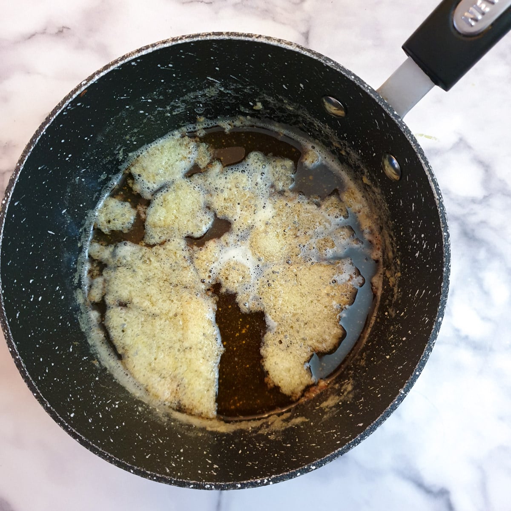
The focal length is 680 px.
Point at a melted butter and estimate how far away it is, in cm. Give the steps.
Pixel: (250, 319)
Edge pixels: (242, 128), (260, 414)
Size in pixels = √((260 - 242)² + (414 - 128)²) = 287 px
Physical size ≈ 14.0 cm
Depth = focal length · physical size / size in pixels = 680 · 14.0 / 287 = 33.2 cm
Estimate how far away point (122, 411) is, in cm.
32.0
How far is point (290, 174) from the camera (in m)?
0.336
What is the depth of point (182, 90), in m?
0.321
